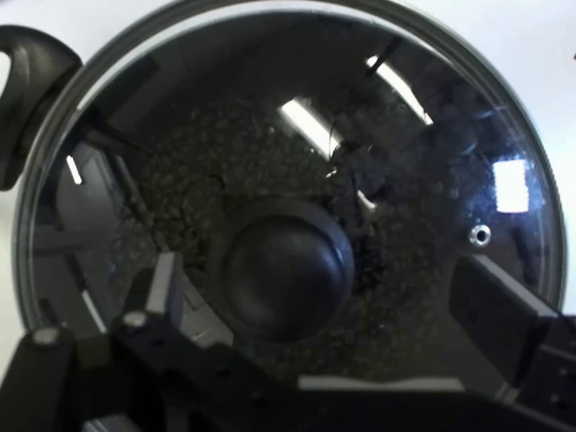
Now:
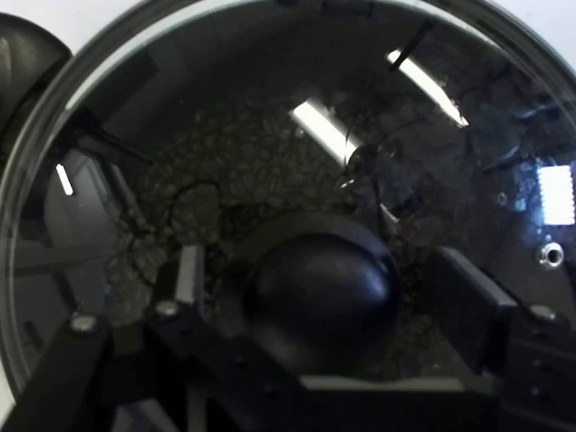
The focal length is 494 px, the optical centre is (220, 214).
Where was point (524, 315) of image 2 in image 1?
on the gripper
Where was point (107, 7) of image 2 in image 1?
[112, 14]
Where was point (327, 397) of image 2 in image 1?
on the gripper
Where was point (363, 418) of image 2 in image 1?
on the gripper
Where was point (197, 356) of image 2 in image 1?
on the gripper
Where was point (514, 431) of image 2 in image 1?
on the gripper
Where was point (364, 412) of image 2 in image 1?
on the gripper
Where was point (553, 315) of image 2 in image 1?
on the gripper
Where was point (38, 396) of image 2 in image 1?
on the gripper
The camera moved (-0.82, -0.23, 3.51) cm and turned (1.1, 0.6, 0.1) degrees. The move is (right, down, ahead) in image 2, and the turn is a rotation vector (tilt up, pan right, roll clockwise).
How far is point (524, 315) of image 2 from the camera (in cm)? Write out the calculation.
Match in image 1: it moves with the camera, so can't triangulate
Depth ≈ 12.1 cm
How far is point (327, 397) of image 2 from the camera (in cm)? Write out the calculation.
Match in image 1: it moves with the camera, so can't triangulate
Depth ≈ 9.1 cm
